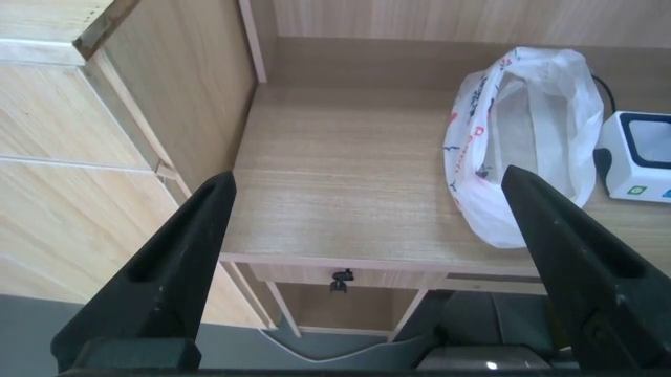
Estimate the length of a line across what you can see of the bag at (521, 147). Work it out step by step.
Real size: about 19.3 cm
Opposite edges: (443, 144), (591, 151)
Size in the image = sqrt((591 - 443)^2 + (151 - 144)^2) = 148 px
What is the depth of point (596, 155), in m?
0.499
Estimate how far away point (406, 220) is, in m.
0.454
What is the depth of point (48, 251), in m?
0.620
